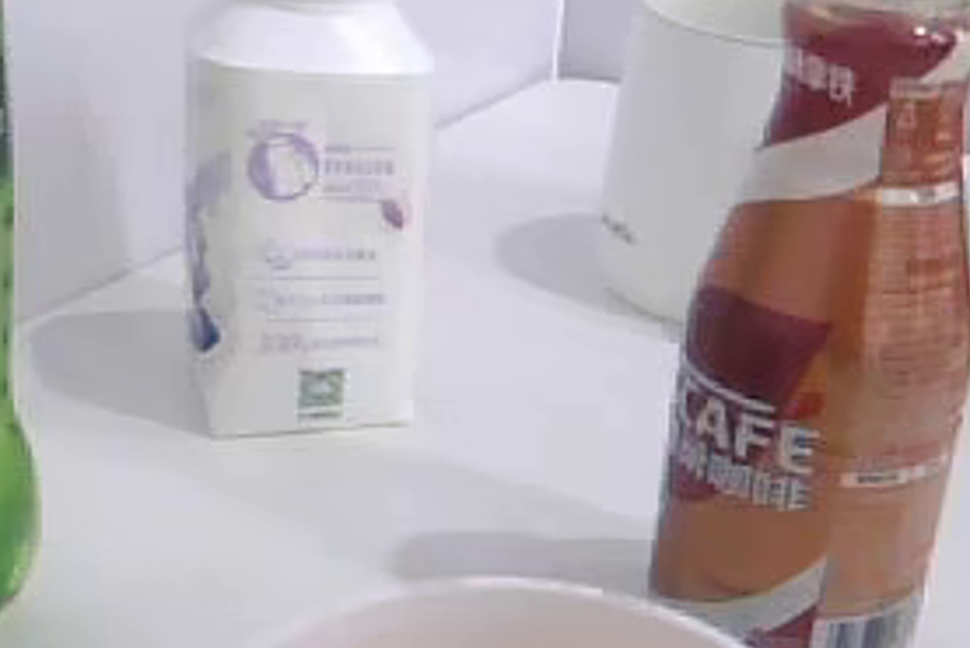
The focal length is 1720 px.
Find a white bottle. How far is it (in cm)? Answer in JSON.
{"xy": [309, 71], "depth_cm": 38.8}
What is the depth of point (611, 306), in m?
0.53
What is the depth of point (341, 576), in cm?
37.5
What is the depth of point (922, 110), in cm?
29.6
